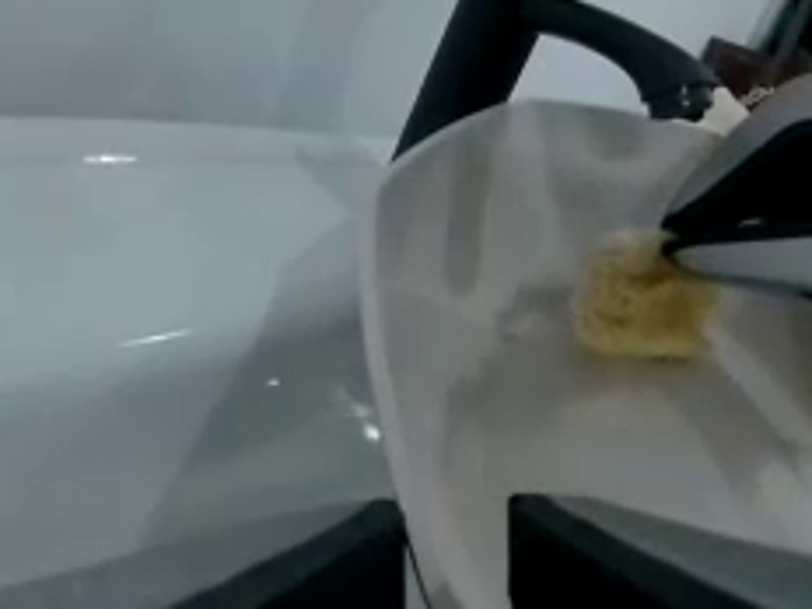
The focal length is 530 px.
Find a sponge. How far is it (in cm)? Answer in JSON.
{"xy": [638, 306], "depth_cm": 22.6}
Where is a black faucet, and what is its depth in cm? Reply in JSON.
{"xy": [512, 1], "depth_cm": 20.4}
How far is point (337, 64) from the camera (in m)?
0.286
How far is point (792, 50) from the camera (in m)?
0.570
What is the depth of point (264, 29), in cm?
24.5
